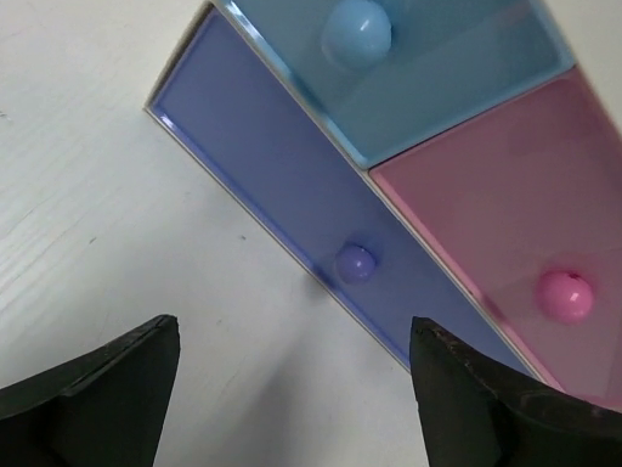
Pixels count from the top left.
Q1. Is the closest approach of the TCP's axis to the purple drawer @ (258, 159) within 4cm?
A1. Yep.

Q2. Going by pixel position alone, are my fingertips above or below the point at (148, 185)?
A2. Below.

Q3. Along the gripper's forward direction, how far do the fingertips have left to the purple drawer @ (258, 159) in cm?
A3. 8.5cm.

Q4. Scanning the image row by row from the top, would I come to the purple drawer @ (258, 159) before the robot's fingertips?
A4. Yep.

